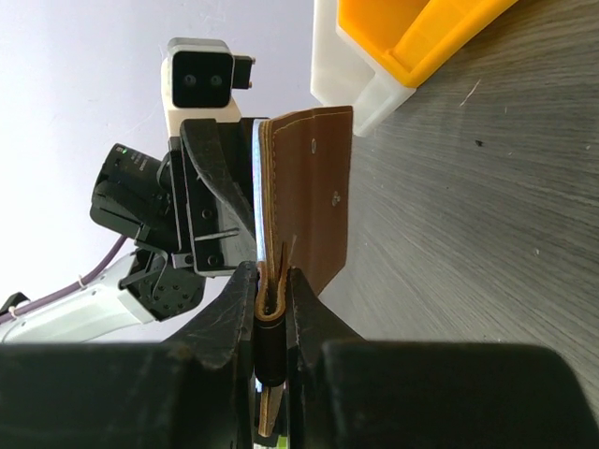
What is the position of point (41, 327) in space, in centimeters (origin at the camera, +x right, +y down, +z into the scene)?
(-25.9, 10.4, 39.1)

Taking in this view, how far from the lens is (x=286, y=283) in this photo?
12.2cm

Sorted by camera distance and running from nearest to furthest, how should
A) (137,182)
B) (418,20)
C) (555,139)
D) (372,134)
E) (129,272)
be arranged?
(555,139) < (418,20) < (137,182) < (129,272) < (372,134)

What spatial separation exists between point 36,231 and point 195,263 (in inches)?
25.93

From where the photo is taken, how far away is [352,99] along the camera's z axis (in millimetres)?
378

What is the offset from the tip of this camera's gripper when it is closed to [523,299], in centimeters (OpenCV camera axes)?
(11.6, 1.8, 4.6)

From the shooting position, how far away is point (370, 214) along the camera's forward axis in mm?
439

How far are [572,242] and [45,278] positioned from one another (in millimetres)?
866

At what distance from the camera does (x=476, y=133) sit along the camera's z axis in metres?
0.244

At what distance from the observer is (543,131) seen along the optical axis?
18.9 centimetres

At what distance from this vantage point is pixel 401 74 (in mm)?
262

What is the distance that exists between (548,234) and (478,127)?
0.085m

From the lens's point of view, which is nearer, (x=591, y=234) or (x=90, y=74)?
(x=591, y=234)

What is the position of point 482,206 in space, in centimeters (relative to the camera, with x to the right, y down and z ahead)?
(10.4, -1.0, 23.4)

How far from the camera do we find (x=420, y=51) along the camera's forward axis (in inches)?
9.34

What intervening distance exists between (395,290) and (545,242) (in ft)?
0.588

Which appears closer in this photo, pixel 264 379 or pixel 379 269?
pixel 264 379

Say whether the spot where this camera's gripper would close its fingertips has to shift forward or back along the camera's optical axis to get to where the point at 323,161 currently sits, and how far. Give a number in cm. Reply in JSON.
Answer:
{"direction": "forward", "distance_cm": 2.6}

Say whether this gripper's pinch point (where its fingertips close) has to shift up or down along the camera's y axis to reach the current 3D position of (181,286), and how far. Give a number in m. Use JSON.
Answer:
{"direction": "down", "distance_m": 0.039}

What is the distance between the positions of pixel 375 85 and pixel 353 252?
23.0cm

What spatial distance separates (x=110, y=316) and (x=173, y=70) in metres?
0.248

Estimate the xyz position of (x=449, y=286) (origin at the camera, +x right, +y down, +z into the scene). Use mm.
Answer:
(96, 40, 264)

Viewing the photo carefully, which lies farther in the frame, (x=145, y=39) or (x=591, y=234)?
(x=145, y=39)

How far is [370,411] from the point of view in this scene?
0.033 metres

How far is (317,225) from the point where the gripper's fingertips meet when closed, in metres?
0.040

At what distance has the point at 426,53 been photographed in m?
0.234

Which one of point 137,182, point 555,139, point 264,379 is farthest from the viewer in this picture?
point 137,182
